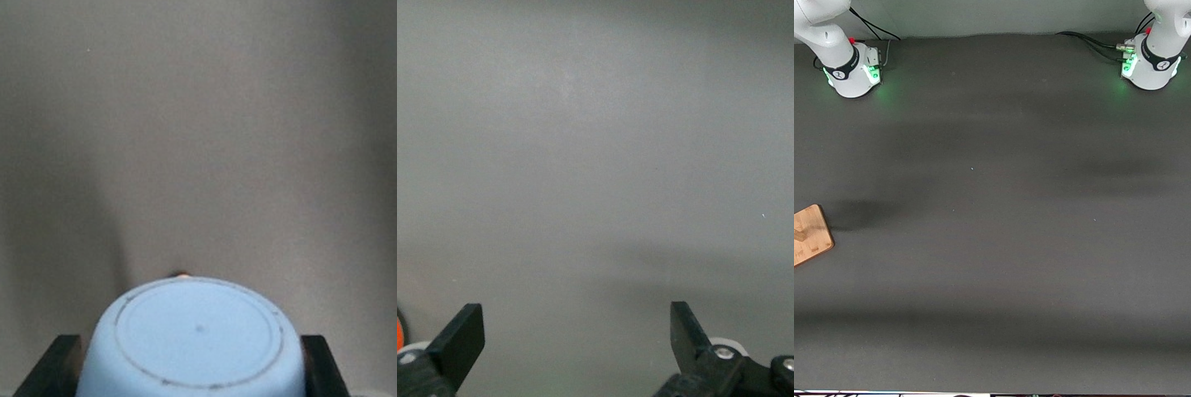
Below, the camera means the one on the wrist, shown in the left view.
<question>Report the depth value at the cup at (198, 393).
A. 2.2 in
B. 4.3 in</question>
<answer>B.</answer>
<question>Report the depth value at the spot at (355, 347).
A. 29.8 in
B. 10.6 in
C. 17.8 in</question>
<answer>C.</answer>
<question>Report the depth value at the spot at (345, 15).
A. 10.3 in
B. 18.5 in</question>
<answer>B.</answer>
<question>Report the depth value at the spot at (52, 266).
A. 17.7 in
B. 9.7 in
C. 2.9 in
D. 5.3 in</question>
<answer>A.</answer>
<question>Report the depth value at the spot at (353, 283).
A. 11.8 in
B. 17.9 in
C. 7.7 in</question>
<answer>B.</answer>
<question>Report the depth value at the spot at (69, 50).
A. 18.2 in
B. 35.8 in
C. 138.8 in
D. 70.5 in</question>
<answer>A.</answer>
